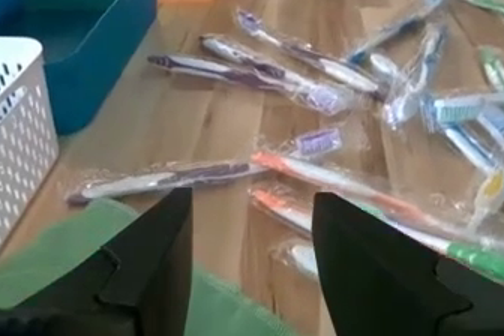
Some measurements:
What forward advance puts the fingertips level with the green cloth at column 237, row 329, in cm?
9.5 centimeters
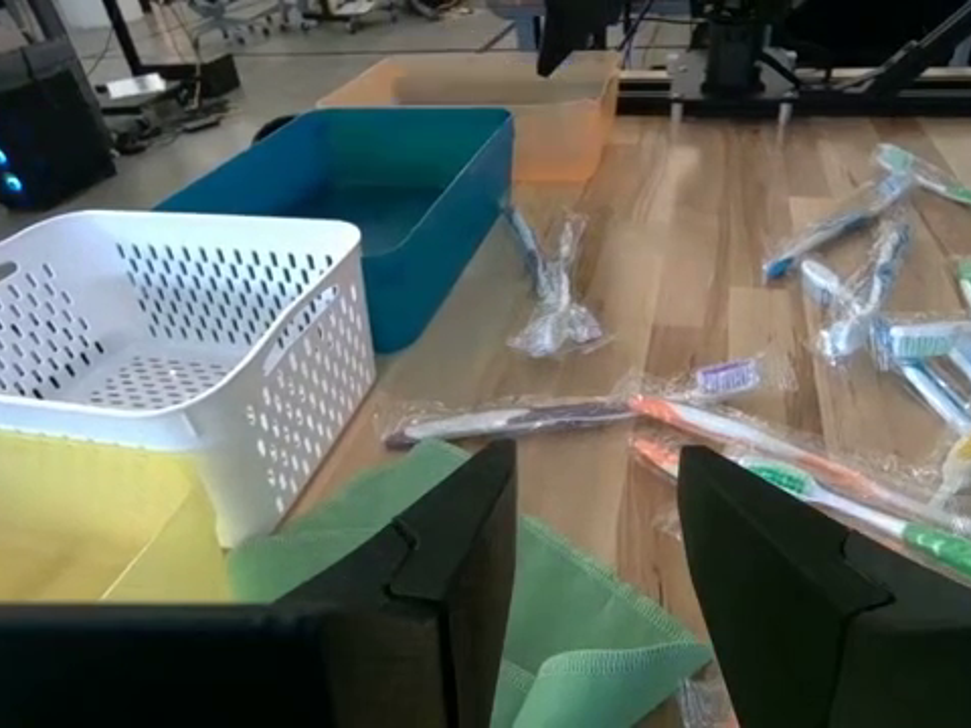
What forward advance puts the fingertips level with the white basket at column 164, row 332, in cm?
27.9 centimeters
